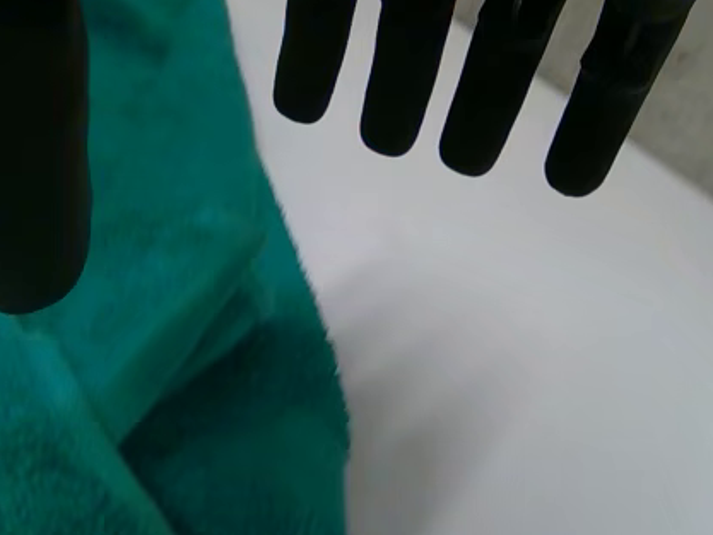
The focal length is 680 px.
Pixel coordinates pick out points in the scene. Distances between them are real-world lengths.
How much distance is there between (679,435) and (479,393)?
109 mm

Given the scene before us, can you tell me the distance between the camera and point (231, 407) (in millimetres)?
221

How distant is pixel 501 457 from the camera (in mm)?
267

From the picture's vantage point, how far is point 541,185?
46.2 centimetres

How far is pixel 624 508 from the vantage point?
0.899 feet

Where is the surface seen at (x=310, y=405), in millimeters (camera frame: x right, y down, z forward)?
(-16, 49, 235)

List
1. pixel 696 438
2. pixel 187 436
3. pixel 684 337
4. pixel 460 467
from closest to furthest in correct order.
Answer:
pixel 187 436 → pixel 460 467 → pixel 696 438 → pixel 684 337

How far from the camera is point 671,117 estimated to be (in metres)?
0.58

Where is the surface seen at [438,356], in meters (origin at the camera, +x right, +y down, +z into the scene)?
(0.035, 0.039, 0.295)

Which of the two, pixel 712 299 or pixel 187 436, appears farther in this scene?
pixel 712 299

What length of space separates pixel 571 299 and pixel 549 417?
0.312ft

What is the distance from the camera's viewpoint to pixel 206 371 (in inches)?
8.92

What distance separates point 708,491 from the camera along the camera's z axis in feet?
0.99

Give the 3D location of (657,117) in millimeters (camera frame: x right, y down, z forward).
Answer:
(255, -128, 588)

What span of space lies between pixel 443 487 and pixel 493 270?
146mm

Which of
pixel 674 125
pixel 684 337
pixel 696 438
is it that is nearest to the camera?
pixel 696 438

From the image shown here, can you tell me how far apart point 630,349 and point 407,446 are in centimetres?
16.4

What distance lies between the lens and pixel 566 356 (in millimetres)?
333

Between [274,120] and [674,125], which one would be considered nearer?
[274,120]

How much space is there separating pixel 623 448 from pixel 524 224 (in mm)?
154

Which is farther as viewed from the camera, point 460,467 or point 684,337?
point 684,337

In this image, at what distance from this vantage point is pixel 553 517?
0.840 feet

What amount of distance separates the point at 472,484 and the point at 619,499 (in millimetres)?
69
